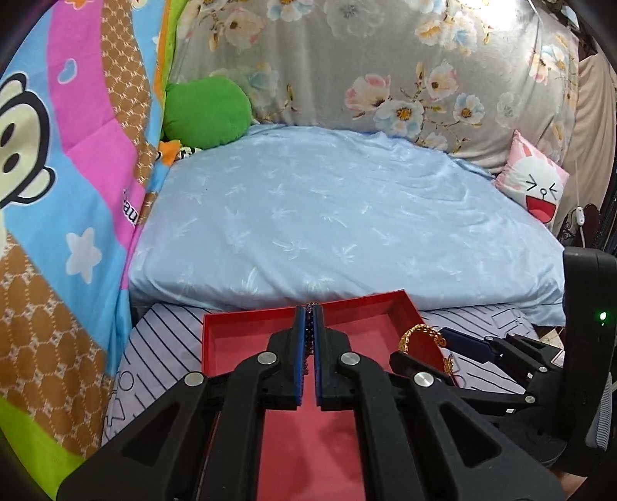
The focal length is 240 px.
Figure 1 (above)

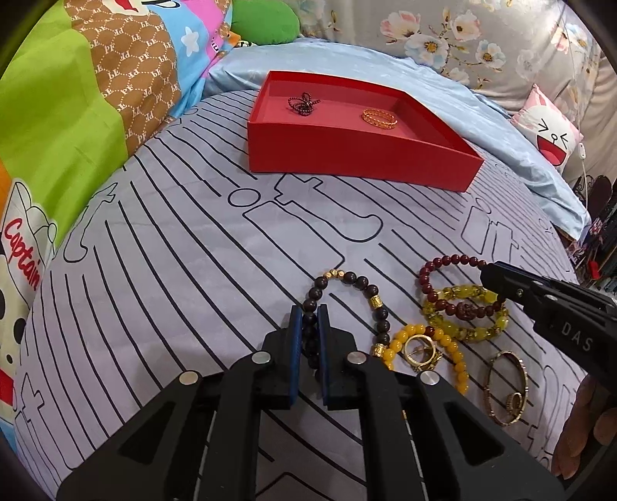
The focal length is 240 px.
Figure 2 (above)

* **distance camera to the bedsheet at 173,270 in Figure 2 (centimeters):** 14
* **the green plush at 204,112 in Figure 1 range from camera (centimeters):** 61
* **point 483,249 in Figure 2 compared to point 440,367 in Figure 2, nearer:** point 440,367 in Figure 2
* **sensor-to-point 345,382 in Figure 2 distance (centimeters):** 7
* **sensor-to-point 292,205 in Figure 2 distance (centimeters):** 18
